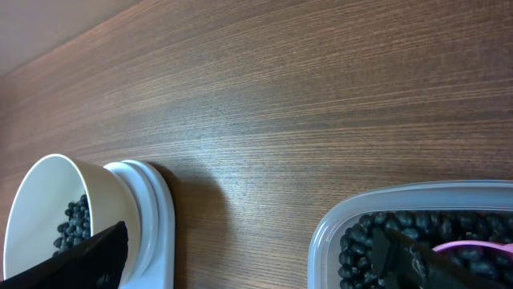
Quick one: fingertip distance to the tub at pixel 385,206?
It's 8.4 cm.
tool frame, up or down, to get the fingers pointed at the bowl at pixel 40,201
Shift down.
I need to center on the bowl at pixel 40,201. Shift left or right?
The bowl at pixel 40,201? left.
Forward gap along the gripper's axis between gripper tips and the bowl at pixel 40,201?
Estimated 17.4 cm.
